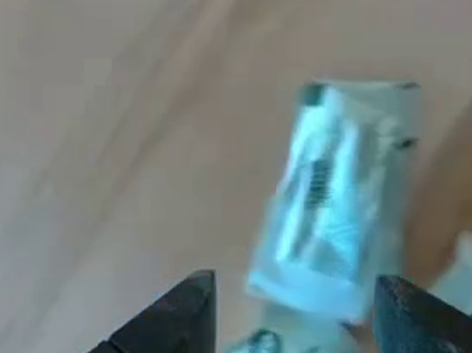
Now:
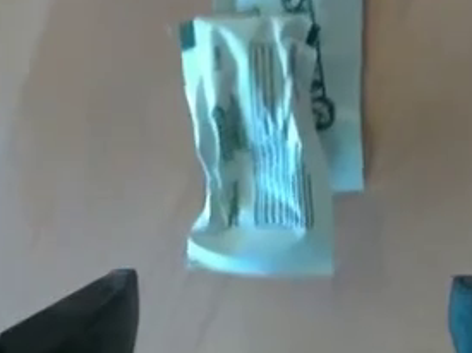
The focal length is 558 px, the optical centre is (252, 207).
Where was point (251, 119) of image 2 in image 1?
moved
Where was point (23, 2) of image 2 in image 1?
out of view
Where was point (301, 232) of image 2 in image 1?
moved
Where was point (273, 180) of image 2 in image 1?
moved
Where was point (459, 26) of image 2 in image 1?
out of view
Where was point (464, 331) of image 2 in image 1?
on the gripper
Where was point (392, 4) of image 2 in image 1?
out of view
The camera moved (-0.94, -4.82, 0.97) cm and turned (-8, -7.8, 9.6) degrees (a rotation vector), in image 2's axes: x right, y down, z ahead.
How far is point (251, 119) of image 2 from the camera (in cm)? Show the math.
In image 1: it moved, so can't triangulate
Depth ≈ 12.8 cm
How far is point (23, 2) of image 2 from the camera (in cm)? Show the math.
In image 1: out of view, so can't triangulate
Depth ≈ 13.4 cm
